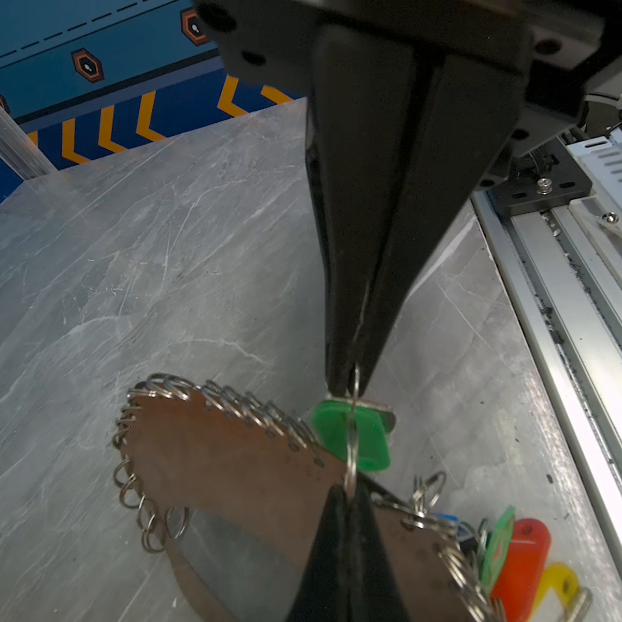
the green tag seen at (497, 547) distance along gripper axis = 2.4 cm
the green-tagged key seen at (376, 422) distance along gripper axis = 1.2 cm
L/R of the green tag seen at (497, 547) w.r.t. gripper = right
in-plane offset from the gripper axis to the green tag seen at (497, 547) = right 6.2 cm, down 6.0 cm
